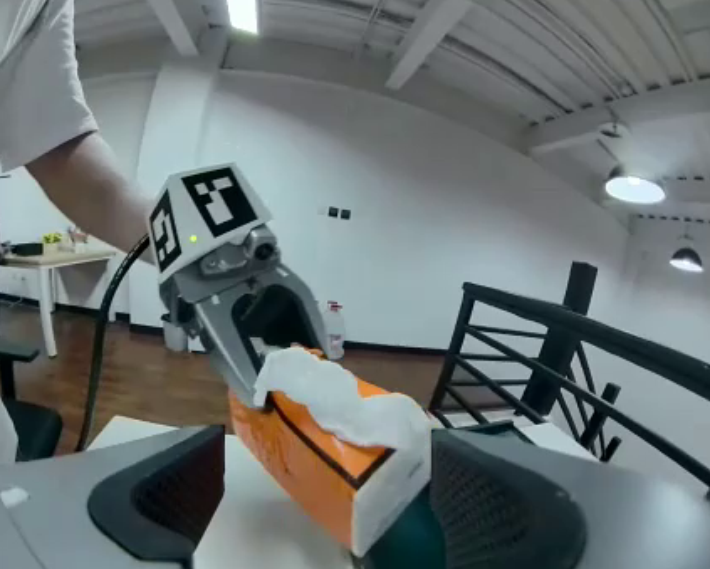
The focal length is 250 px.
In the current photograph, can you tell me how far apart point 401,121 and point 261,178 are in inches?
59.71

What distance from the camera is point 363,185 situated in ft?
7.95

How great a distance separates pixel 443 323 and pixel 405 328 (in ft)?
1.54

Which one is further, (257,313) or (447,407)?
(447,407)

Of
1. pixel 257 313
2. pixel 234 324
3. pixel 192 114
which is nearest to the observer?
pixel 234 324

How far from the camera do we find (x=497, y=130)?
2594 mm

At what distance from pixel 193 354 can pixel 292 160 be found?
197.8 cm

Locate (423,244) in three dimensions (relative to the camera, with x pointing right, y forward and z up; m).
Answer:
(0.716, 2.634, 0.421)

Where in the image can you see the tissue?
(343, 393)

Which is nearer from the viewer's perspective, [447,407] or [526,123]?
[447,407]

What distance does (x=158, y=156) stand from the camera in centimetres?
177.2

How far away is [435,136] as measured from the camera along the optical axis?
248.9 centimetres

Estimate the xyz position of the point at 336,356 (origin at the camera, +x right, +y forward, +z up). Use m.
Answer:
(-0.170, 2.371, -0.695)

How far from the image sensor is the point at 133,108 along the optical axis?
5.549 ft

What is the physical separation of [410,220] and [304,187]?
1.09 metres

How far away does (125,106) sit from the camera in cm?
166.1

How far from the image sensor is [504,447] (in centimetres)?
6.0

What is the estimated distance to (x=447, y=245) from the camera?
2.69m
